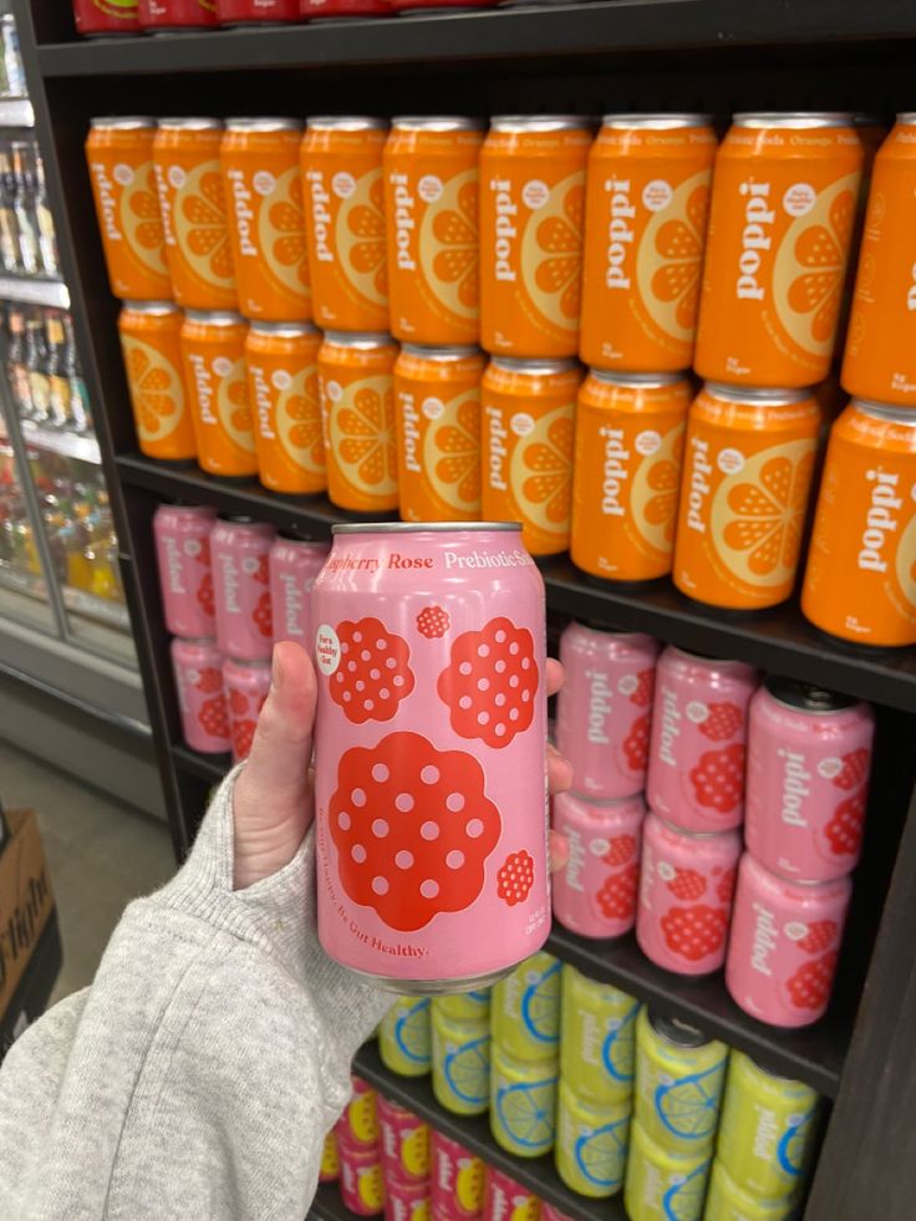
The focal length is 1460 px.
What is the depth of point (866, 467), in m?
0.76
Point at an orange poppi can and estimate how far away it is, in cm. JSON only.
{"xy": [778, 248], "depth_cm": 75.5}
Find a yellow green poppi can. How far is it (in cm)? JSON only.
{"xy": [598, 1038], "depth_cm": 103.8}
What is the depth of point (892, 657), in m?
0.78
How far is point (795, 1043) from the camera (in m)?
0.92
